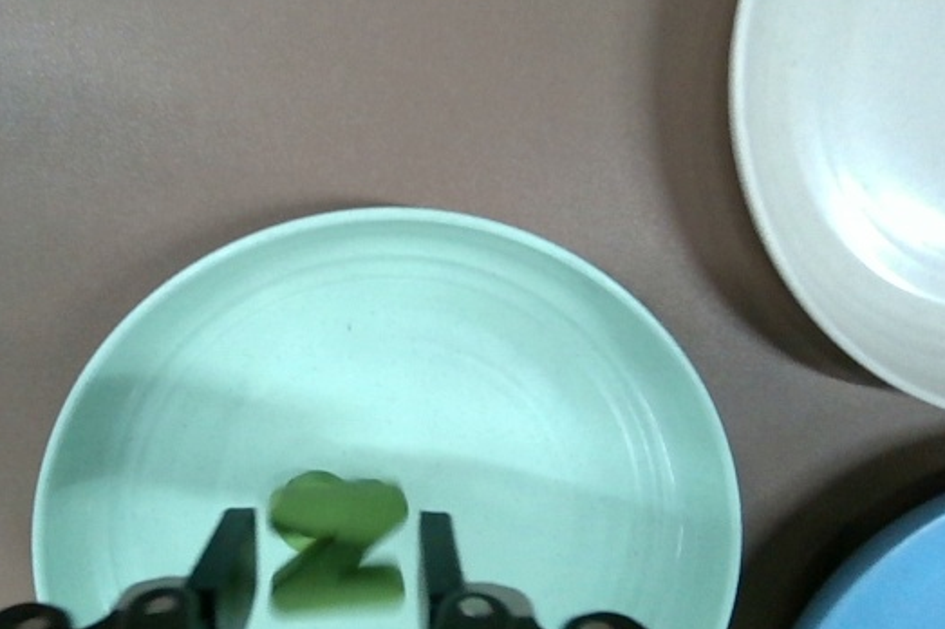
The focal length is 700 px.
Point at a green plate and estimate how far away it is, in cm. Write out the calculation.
Location: (436, 353)
Opposite edges: (33, 535), (711, 404)
Size in pixels = √((711 − 33)² + (535 − 404)²) = 691 px
True size ≈ 18.7 cm
Depth = focal length × true size / size in pixels = 700 × 18.7 / 691 = 18.9 cm
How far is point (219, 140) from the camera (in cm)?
20.1
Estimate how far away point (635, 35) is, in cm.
20.0
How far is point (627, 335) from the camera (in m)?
0.192
